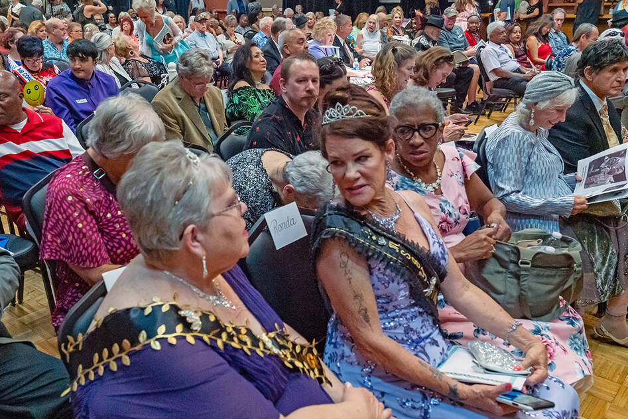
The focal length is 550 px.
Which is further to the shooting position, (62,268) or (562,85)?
(562,85)

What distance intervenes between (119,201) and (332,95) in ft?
3.01

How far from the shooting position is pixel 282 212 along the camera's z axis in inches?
71.2

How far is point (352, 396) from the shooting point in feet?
4.29

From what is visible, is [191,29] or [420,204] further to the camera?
[191,29]

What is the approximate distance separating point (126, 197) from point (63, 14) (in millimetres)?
13254

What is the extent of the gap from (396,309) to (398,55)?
265 cm

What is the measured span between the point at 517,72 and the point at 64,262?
21.1ft

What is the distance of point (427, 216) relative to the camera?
1828 mm

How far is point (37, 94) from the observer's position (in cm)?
392

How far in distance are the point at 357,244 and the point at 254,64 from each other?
306 centimetres

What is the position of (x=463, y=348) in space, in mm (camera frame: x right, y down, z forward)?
(460, 429, 1691)

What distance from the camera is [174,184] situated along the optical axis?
1.10 metres

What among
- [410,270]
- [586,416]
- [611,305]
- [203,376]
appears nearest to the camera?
[203,376]

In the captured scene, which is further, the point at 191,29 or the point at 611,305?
the point at 191,29

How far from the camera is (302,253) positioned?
1.89 meters

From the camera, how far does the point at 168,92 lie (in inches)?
144

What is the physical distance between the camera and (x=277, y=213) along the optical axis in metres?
1.79

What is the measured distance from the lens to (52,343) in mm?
2697

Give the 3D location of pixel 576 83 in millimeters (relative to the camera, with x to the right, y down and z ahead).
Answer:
(1427, -685, 3043)

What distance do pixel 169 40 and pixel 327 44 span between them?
6.48 ft

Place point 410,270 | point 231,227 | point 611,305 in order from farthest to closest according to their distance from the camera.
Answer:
point 611,305 > point 410,270 > point 231,227

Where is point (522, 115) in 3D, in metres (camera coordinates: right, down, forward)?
(0.97, -0.43, 2.58)
